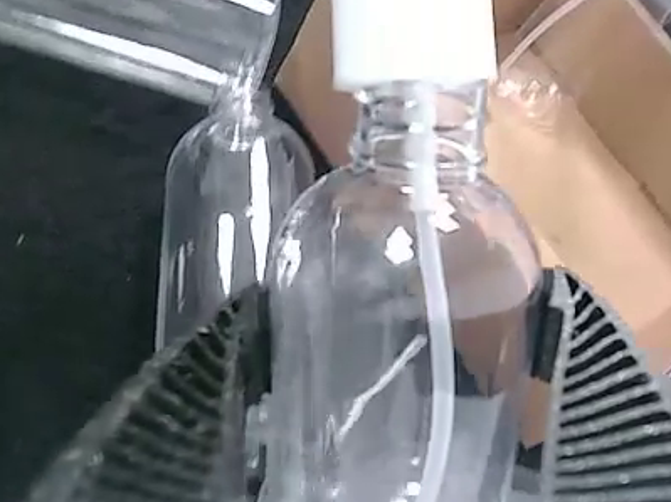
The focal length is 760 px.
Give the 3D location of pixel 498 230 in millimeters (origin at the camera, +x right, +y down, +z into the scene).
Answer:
(27, -3, 126)

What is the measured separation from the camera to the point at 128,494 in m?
0.096

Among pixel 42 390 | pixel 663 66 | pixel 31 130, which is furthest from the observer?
pixel 663 66

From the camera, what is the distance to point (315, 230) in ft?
0.427

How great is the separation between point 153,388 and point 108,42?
15.2cm

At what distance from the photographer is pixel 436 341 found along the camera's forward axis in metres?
0.122

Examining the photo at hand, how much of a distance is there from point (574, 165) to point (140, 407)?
0.864ft

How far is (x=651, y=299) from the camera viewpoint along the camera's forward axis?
0.305 metres

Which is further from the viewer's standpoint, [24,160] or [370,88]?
[24,160]

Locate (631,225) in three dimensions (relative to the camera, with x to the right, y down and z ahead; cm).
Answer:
(12.8, -1.1, 32.3)

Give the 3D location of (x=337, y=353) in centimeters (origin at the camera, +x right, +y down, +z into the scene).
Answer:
(0.0, 1.7, 12.8)

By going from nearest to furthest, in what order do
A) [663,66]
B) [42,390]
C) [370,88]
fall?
[370,88]
[42,390]
[663,66]

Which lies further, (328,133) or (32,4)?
(328,133)

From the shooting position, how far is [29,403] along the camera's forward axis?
0.640ft

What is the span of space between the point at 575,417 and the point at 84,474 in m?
0.062

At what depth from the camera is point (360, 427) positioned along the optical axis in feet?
0.424

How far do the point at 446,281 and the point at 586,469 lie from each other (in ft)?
0.122

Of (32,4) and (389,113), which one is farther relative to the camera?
(32,4)

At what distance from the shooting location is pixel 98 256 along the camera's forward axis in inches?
8.63

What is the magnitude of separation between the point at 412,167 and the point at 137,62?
141 mm

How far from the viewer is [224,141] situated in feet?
0.720

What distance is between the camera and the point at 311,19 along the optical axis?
24.6 centimetres
